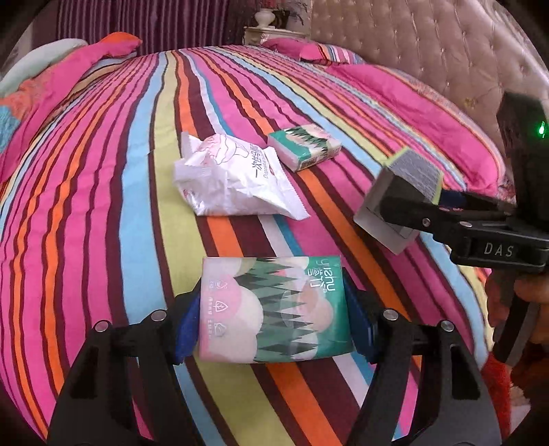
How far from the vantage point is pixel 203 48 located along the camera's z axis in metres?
0.833

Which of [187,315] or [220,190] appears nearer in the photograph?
[187,315]

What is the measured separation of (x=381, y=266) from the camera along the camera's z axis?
0.530 feet

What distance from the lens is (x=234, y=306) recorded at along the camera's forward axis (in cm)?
8.6

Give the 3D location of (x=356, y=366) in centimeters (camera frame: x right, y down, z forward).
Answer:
(5.5, 9.6, 11.0)

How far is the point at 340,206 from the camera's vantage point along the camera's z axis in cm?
19.5

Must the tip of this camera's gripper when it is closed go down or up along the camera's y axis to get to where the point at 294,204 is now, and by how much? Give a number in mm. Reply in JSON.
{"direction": "up", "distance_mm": 49}

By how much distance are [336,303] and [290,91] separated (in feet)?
1.404

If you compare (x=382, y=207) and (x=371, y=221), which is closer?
(x=382, y=207)

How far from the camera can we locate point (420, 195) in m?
0.114

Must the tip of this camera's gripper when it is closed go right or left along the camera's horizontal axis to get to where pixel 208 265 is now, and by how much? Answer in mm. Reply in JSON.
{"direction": "left", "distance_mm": 32}

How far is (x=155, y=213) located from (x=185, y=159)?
0.175 ft

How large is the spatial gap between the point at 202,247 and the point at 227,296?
2.71 inches

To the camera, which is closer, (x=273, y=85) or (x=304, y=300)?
(x=304, y=300)

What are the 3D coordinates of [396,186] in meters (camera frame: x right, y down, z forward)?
(0.084, -0.025, 0.127)

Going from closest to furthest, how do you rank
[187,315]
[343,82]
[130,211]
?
[187,315] < [130,211] < [343,82]

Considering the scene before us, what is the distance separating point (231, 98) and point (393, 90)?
53.4cm

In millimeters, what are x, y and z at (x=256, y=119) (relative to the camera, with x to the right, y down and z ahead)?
(-25, -147, 273)

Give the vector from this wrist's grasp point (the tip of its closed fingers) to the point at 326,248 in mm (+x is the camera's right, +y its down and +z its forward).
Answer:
(42, -15, 34)

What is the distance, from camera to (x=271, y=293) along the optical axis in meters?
0.092

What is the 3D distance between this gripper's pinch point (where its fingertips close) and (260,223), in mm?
54

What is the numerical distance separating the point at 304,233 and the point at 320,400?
12.7 centimetres

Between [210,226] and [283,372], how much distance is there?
4.61 inches

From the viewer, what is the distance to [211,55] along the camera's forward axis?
63.4cm

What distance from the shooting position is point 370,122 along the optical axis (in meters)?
0.363

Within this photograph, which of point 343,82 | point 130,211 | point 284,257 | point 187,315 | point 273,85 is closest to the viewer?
point 187,315

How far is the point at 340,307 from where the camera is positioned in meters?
0.090
